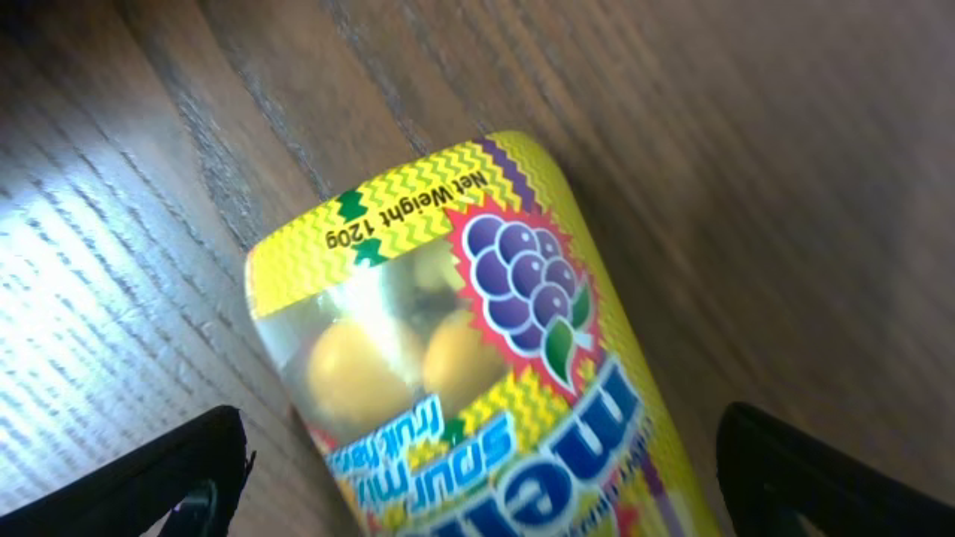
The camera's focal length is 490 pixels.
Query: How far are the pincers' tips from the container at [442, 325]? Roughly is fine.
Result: 2in
